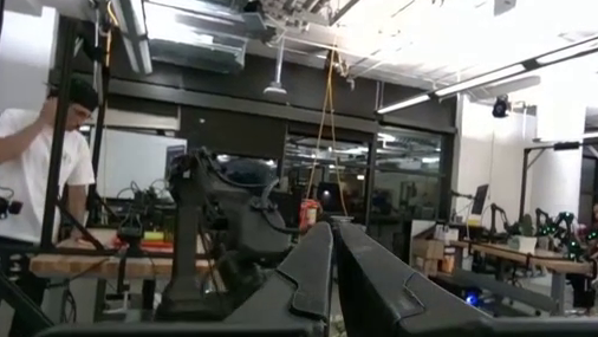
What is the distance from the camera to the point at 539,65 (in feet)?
10.606

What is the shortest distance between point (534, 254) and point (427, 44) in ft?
7.389

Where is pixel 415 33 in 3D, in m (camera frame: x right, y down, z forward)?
(1.149, -1.325, 3.811)

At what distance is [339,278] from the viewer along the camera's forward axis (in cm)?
9.5

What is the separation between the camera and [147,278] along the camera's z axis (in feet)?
5.531

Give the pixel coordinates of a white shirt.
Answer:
(41, 181)

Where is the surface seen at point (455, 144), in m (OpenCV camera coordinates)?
(2.122, -0.318, 5.193)

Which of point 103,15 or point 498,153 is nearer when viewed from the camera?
point 103,15

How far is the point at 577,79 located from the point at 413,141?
77.39 inches

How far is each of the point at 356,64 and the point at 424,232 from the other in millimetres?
2421

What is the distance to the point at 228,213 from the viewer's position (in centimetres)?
50.8

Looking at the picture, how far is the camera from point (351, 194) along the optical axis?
5.128m

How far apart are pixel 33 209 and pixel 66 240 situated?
0.226 meters

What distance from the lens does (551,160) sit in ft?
12.533

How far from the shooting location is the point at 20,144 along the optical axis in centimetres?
182.9

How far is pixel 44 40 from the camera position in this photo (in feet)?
11.268

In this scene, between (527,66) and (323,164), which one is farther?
(323,164)

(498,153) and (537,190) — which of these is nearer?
(537,190)
